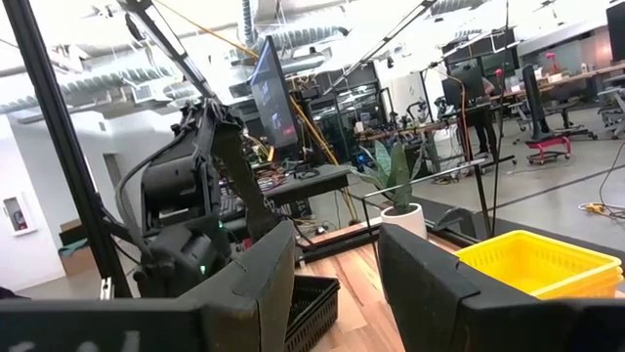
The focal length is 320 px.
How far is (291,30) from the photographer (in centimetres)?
420.5

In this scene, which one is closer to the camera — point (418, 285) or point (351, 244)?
point (418, 285)

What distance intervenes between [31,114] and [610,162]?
6982mm

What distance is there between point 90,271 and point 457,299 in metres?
5.184

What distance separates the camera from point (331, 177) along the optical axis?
1.191m

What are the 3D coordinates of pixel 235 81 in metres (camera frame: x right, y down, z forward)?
(-1.078, -1.382, 4.516)

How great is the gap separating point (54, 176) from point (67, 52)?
5.646ft

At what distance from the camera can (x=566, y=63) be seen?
173.61 inches

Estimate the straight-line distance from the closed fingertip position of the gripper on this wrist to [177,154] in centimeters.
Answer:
31.9

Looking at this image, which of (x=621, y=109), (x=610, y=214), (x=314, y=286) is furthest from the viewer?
(x=621, y=109)

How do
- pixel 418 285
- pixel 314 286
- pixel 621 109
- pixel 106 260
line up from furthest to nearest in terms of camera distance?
pixel 621 109
pixel 106 260
pixel 314 286
pixel 418 285

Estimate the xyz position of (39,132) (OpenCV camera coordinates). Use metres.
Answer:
(-3.679, -0.621, 4.239)

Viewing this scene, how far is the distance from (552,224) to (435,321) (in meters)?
3.057

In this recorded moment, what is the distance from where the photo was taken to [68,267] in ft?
13.428

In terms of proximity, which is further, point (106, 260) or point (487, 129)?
point (487, 129)

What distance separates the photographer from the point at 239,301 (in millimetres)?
56

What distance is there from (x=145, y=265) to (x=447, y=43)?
549.3cm

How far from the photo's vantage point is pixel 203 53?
431.1 centimetres

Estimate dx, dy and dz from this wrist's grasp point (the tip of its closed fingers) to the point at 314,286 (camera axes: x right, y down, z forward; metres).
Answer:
(-0.004, 0.163, 0.421)

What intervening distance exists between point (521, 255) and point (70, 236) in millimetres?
5145

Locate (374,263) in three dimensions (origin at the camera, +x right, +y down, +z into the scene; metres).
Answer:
(0.136, 0.183, 0.679)

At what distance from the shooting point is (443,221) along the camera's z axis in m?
0.721

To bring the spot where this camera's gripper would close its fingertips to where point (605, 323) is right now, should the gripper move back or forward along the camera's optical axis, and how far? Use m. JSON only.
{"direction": "back", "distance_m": 0.074}

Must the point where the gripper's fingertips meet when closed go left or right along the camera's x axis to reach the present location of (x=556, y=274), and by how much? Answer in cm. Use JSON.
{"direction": "right", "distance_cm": 29.0}

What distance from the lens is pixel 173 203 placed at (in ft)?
1.109

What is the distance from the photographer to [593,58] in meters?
4.208
